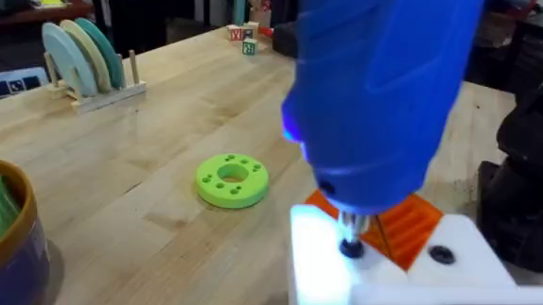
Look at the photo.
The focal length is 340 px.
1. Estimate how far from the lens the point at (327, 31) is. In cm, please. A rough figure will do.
11 cm
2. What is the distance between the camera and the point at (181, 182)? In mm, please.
430 mm
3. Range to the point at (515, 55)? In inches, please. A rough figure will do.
67 in
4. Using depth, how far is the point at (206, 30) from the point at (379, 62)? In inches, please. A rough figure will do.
104 in
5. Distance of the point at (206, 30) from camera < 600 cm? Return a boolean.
true
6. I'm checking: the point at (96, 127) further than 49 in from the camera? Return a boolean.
false
